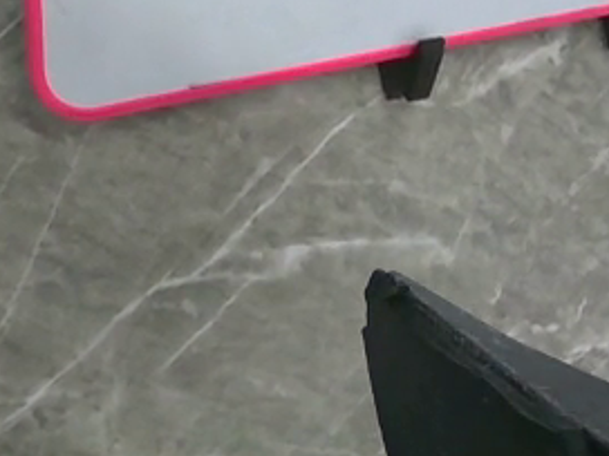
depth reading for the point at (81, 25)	30.8 centimeters
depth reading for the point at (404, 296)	13.6 centimeters
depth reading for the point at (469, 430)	11.0 centimeters
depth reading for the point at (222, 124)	39.3 centimeters
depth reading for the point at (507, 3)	42.5 centimeters
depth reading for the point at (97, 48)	31.8 centimeters
